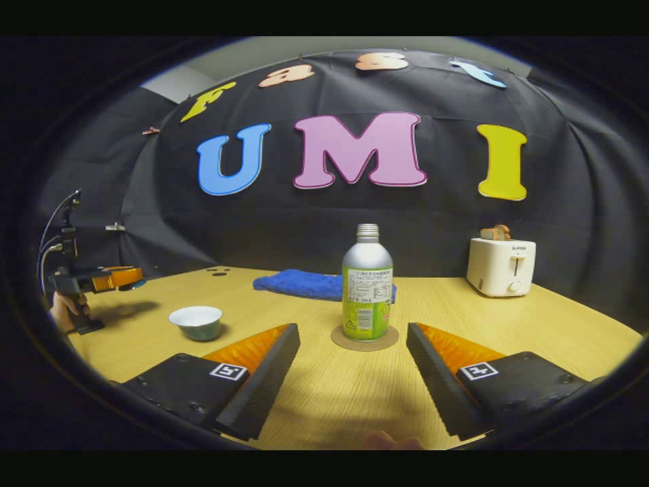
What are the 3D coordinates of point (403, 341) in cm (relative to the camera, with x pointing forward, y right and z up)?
(26.7, 11.0, -16.3)

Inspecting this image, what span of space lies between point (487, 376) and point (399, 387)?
0.16 metres

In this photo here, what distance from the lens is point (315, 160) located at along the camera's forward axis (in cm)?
59.2

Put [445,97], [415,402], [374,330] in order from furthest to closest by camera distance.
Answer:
[445,97], [374,330], [415,402]

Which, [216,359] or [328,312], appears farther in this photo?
[328,312]

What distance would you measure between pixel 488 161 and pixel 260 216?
0.73 m

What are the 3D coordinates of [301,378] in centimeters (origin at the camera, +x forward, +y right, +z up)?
(20.0, -3.2, -17.2)

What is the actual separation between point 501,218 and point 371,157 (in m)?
0.43

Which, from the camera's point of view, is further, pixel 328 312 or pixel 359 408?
pixel 328 312

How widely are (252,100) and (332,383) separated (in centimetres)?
91.1

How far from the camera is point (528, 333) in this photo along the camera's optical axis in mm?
195

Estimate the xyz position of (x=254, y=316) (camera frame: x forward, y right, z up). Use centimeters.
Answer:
(38.1, -13.9, -15.8)

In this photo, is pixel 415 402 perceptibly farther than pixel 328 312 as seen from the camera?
No

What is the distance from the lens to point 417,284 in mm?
551

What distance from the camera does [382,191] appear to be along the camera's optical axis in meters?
0.57

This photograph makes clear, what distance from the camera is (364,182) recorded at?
1.882 feet

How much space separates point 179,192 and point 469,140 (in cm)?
102.1

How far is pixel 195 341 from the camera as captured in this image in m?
0.26

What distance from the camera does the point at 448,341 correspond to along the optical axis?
10.2 cm

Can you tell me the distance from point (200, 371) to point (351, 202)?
1.902ft

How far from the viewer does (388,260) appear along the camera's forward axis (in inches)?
9.95

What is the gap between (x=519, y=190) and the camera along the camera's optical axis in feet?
1.39

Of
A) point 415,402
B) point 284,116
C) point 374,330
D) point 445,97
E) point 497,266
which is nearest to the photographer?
point 415,402
